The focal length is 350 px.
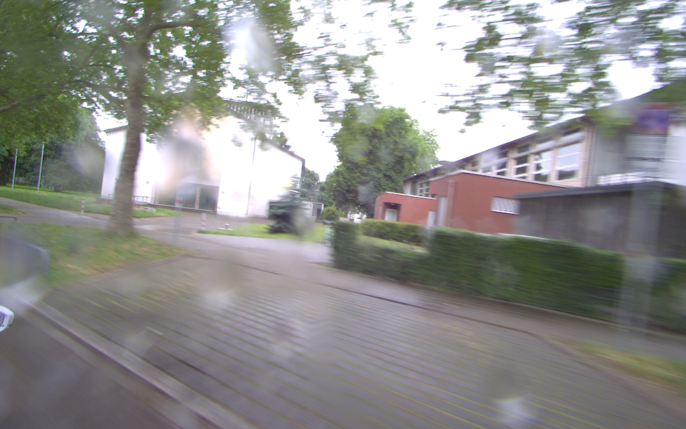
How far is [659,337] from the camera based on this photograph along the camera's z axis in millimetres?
6382

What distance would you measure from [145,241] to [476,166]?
3082 centimetres

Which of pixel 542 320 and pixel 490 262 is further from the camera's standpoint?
pixel 490 262

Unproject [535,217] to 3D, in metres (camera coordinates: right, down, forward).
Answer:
(6.39, -0.21, 11.79)

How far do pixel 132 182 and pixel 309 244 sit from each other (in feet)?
25.7

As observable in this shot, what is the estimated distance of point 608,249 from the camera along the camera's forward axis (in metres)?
9.00

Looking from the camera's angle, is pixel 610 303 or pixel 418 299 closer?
pixel 610 303

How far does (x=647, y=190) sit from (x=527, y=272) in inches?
138

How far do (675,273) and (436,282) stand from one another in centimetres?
460

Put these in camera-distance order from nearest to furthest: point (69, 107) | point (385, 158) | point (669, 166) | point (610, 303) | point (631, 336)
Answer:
point (669, 166) → point (631, 336) → point (610, 303) → point (69, 107) → point (385, 158)

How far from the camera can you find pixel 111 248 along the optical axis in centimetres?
910

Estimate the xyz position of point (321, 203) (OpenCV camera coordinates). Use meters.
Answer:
(-5.20, -4.38, 78.40)

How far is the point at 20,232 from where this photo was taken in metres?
9.86

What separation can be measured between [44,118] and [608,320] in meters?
29.1

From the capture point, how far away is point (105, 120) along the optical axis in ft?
70.3

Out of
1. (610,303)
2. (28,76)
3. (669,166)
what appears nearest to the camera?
(669,166)

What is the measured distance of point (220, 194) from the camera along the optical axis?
45.7 m

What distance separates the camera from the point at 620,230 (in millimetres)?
8717

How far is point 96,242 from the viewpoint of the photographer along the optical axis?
9492 mm

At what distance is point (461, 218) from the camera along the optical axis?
17.4 meters

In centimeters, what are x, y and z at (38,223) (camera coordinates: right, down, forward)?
(-1165, -1, 1343)

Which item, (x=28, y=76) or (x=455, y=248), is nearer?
(x=455, y=248)

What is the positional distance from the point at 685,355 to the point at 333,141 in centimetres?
788
